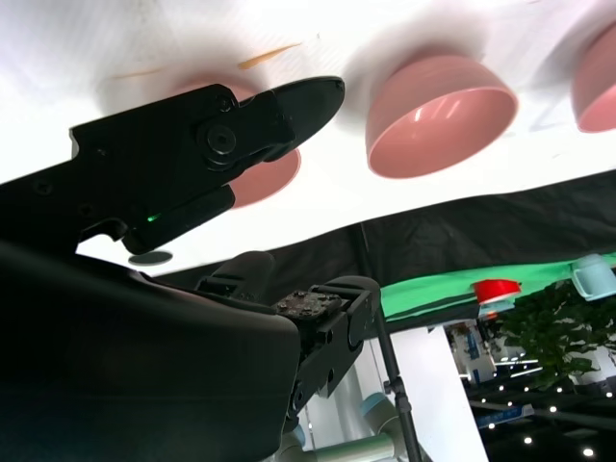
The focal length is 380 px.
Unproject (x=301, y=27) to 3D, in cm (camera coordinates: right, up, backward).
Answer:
(-0.6, 13.2, -24.2)

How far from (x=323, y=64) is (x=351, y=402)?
6.249ft

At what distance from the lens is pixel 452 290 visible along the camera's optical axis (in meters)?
0.92

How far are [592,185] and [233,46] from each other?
0.90m

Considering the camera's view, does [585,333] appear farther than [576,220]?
Yes

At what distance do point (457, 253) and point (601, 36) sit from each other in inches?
22.75

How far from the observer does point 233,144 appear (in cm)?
8.8

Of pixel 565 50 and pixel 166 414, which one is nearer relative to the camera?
pixel 166 414

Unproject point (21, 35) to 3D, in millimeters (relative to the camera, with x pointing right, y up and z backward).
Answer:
(-153, 105, -199)

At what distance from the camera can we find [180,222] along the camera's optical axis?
0.281 feet

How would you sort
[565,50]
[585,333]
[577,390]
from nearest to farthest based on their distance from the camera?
[565,50], [585,333], [577,390]

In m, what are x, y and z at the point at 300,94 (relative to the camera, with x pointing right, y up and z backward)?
(-0.003, 0.038, -0.103)

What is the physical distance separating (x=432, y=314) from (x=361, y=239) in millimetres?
524

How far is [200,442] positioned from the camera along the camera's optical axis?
2.59 inches

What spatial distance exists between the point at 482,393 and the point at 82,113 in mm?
5681

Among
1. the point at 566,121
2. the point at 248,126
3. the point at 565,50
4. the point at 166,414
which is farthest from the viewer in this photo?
the point at 566,121

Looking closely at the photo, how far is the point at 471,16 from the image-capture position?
269 mm

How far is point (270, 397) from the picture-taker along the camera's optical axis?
7.9 cm

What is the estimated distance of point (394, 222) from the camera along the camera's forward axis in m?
0.85

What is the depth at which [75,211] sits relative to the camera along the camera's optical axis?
68 mm

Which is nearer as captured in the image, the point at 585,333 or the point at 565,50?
the point at 565,50

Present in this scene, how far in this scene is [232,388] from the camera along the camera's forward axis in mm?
71
